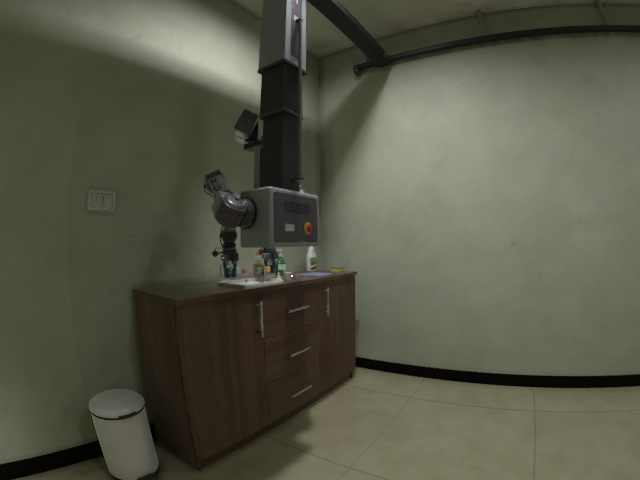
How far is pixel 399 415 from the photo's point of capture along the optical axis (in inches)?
63.64

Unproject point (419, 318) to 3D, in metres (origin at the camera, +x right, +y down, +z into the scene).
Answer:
(0.708, 0.559, 2.167)

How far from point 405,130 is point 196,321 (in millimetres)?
1905

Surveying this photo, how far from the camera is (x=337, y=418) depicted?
1.631m

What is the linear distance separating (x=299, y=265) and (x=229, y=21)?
1.844 metres

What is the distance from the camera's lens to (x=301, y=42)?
3.900 feet

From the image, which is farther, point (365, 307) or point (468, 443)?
point (365, 307)

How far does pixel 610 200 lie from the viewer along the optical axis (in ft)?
4.650

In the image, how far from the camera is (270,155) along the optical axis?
1.199 m

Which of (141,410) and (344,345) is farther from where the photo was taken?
(344,345)

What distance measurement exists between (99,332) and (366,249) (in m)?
1.861

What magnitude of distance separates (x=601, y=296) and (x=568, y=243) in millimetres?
419

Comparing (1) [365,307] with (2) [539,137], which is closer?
(2) [539,137]

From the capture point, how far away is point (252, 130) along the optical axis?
1.300 m

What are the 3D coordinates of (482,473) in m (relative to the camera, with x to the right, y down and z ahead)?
(0.690, 0.992, 0.989)

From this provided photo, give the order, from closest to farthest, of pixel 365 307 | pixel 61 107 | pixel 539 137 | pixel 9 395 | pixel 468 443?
pixel 9 395 < pixel 61 107 < pixel 468 443 < pixel 539 137 < pixel 365 307

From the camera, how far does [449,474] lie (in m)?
1.033

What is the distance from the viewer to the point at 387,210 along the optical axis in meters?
2.314

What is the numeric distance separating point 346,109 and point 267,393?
217.0 centimetres

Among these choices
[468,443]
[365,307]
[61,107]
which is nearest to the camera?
[61,107]

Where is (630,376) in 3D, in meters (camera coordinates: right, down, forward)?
(2.031, 0.893, 1.258)

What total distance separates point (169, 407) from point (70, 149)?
1.207m

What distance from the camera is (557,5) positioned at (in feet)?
4.781
